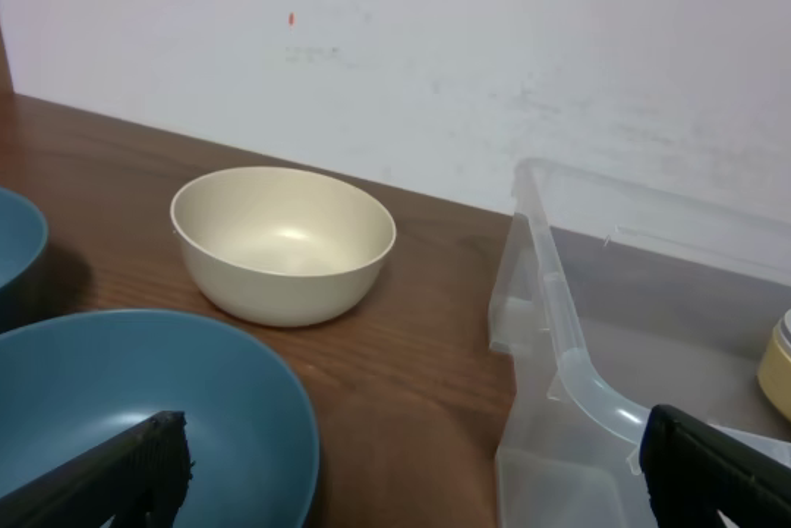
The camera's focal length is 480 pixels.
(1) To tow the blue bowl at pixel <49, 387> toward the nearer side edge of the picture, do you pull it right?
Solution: no
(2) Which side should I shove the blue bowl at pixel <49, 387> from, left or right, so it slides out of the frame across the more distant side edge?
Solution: left
